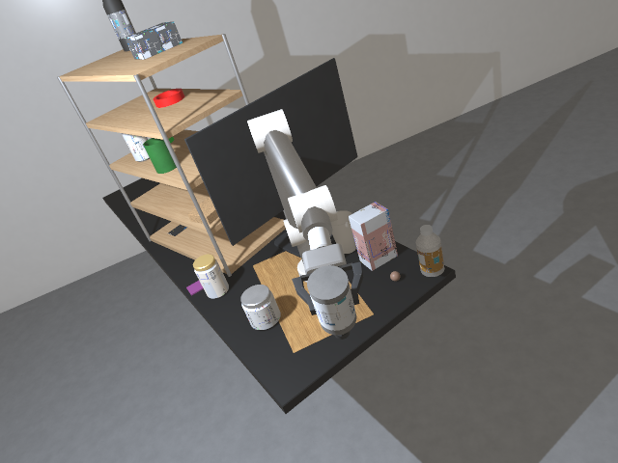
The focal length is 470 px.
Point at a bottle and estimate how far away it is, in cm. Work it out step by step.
Position in the image: (430, 252)
Endpoints: (417, 252), (441, 249)
Span in pixels = sqrt((441 - 417)^2 + (252 - 249)^2) = 24 px
True span: about 6.0 cm
Depth = focal length * true span / span in pixels = 470 * 6.0 / 24 = 117.5 cm
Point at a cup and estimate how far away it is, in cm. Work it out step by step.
Position in the image: (344, 231)
Endpoints: (340, 211), (346, 252)
Span in pixels = sqrt((346 - 340)^2 + (252 - 211)^2) = 41 px
True span: about 12.5 cm
Depth = focal length * true span / span in pixels = 470 * 12.5 / 41 = 143.3 cm
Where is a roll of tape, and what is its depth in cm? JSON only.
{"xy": [169, 100], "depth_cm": 144.8}
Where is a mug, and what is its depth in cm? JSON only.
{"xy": [159, 155], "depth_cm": 141.2}
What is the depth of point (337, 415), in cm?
200.1
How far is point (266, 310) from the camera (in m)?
1.22
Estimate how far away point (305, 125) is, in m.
1.42
